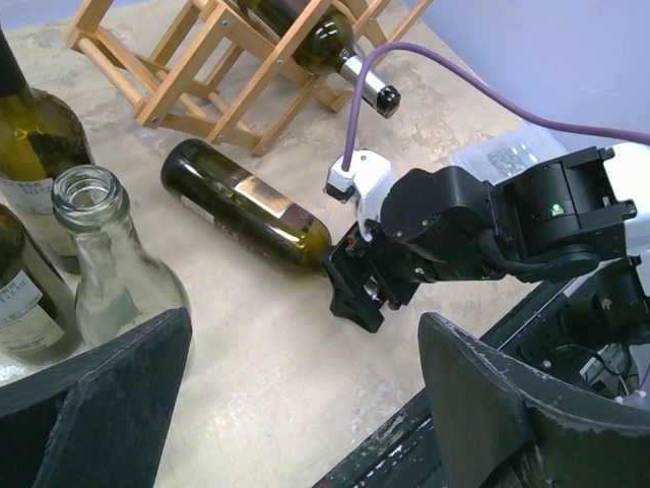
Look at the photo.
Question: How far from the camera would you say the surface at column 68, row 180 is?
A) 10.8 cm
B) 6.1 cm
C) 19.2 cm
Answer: C

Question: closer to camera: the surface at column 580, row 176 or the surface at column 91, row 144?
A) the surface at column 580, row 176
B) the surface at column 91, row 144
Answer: A

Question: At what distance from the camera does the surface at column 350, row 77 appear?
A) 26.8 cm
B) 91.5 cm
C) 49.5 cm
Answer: C

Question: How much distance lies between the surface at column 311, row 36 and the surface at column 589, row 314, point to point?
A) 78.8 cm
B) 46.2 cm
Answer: B

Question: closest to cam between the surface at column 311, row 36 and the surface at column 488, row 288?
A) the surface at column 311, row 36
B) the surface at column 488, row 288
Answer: A

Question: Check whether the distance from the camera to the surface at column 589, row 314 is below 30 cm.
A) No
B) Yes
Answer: A

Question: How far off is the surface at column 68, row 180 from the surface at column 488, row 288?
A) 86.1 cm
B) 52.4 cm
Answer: B

